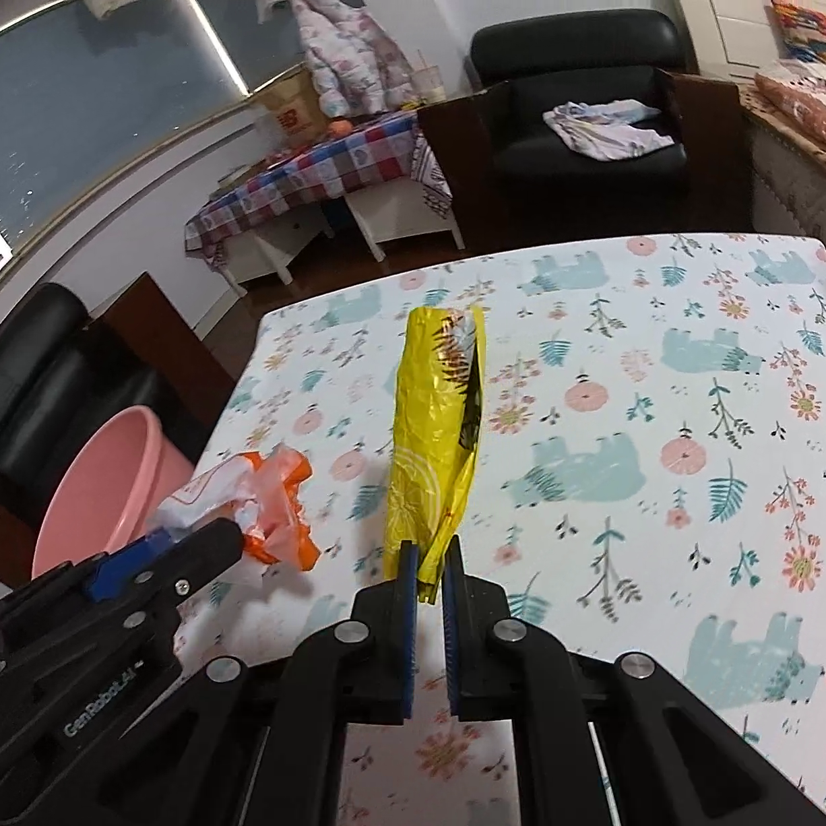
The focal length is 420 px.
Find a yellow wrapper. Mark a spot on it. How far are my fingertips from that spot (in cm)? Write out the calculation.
Where the fingertips would meet: at (430, 558), depth ≈ 12.9 cm
Yellow wrapper: at (438, 385), depth ≈ 12.1 cm
Ahead = object depth - fingertip depth = 12.1 - 12.9 = -0.8 cm
Right of the fingertips ≈ 0.2 cm
Down from the fingertips ≈ -5.4 cm
Straight-line distance = sqrt(ahead^2 + right^2 + down^2) = sqrt((-0.8)^2 + 0.2^2 + (-5.4)^2) = 5.5 cm
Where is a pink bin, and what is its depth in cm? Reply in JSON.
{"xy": [127, 466], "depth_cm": 38.0}
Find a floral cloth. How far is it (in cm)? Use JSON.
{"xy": [711, 478], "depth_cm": 15.7}
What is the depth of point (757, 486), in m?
0.14
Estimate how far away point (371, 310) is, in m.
0.33
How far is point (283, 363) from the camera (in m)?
0.34
